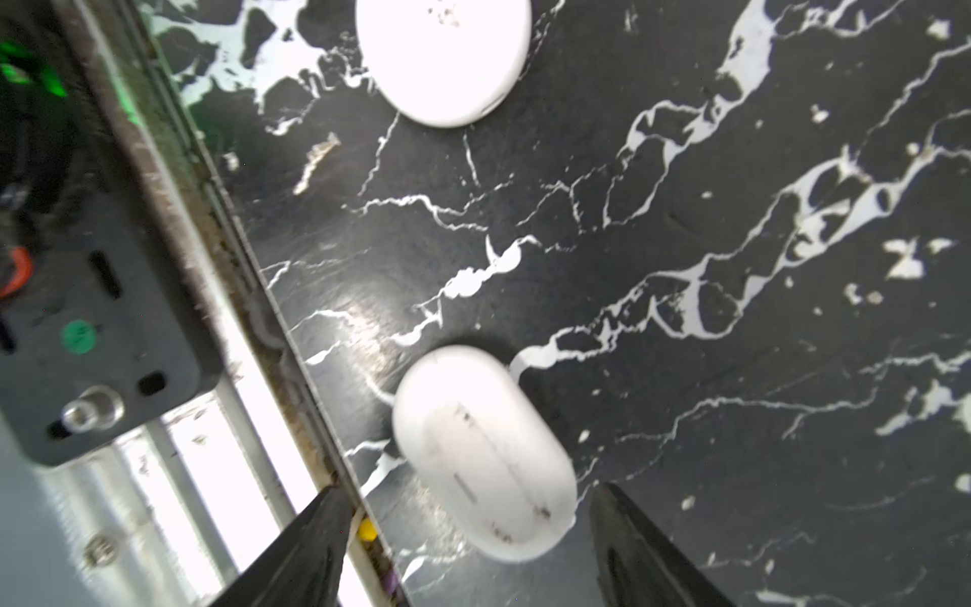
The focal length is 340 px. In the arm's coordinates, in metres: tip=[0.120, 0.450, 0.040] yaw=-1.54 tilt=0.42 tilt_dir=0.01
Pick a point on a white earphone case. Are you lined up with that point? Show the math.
White earphone case: at (483, 451)
Where the gripper would land: (472, 494)
Gap right in the picture ≈ 0.002 m
Gap up in the picture ≈ 0.012 m
Picture right, in the arm's axes = (cos(yaw), sin(yaw)) = (cos(-1.54), sin(-1.54)) = (0.031, -1.000)
Picture up, in the arm's axes = (-sin(yaw), cos(yaw)) = (1.000, 0.031)
Move = gap right * picture right + gap up * picture up = 0.002 * (0.031, -1.000) + 0.012 * (1.000, 0.031) = (0.012, -0.002) m
New position = tip + move = (0.120, 0.450) + (0.012, -0.002) = (0.132, 0.448) m
Distance to move = sqrt(0.012^2 + (-0.002)^2) = 0.012 m
Lined up (within 0.02 m)? 0.012 < 0.02, so yes
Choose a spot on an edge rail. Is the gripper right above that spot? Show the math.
Edge rail: at (252, 316)
Where the gripper would land: (472, 494)
Gap right in the picture ≈ -0.078 m
Gap up in the picture ≈ 0.045 m
Picture right, in the arm's axes = (cos(yaw), sin(yaw)) = (cos(-1.54), sin(-1.54)) = (0.031, -1.000)
Picture up, in the arm's axes = (-sin(yaw), cos(yaw)) = (1.000, 0.031)
Move = gap right * picture right + gap up * picture up = -0.078 * (0.031, -1.000) + 0.045 * (1.000, 0.031) = (0.043, 0.079) m
New position = tip + move = (0.120, 0.450) + (0.043, 0.079) = (0.163, 0.529) m
Distance to move = sqrt(0.043^2 + 0.079^2) = 0.090 m
Lined up (within 0.02 m)? 0.090 >= 0.02, so no
